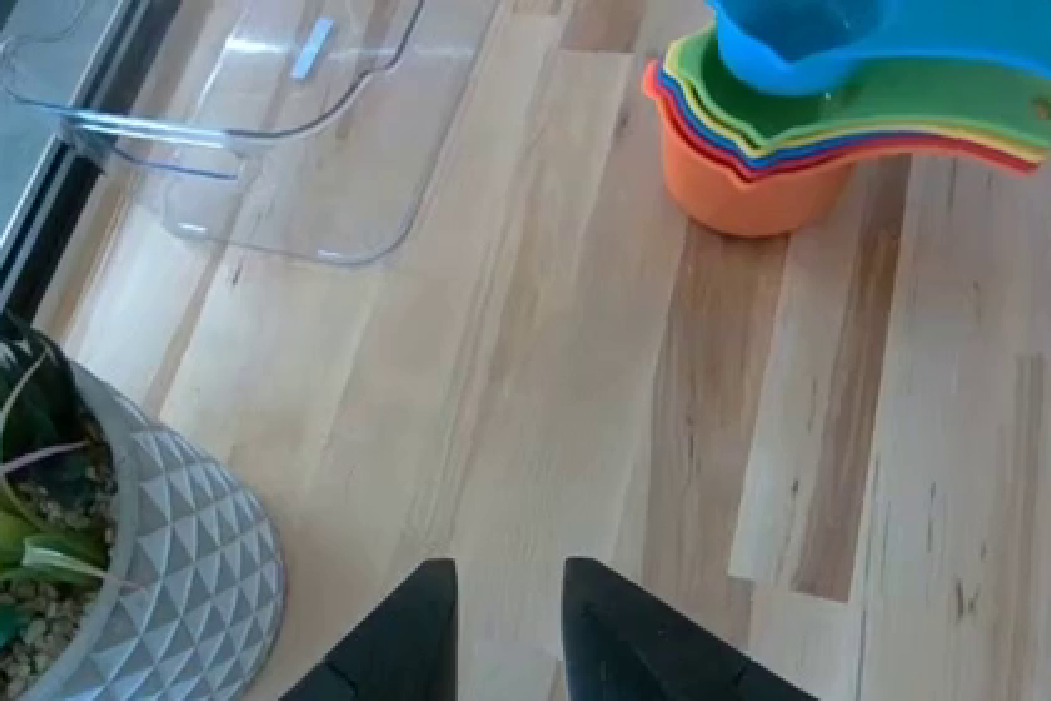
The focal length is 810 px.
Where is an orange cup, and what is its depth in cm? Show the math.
Location: (764, 209)
Endpoints: (661, 154), (824, 213)
Apparent span = √((824 - 661)² + (213 - 154)²) = 173 px
Actual span ≈ 7.3 cm
Distance from the camera = focal length · actual span / apparent span = 810 · 7.3 / 173 = 34.2 cm
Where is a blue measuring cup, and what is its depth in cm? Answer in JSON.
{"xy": [797, 41], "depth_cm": 29.0}
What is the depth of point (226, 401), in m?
0.39
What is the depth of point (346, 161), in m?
0.42
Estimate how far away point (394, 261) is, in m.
0.39
